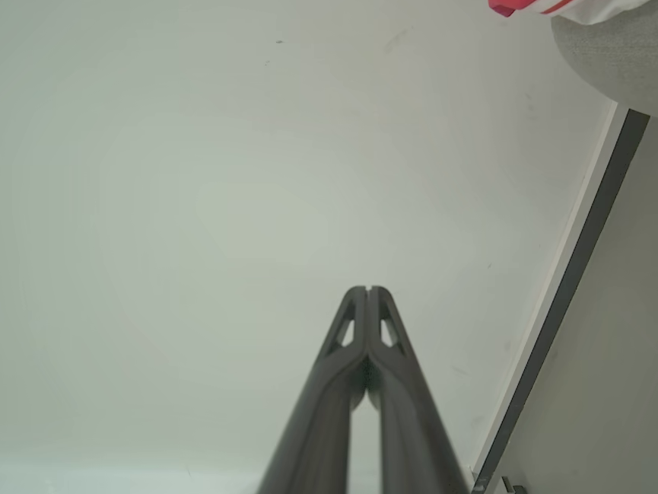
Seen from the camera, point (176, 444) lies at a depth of 0.948 meters.
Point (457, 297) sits 0.722 meters from the camera.
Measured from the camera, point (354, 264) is 0.698 meters away.
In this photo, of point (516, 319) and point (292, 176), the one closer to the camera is point (292, 176).
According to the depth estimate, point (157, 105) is 0.587 meters from the camera.
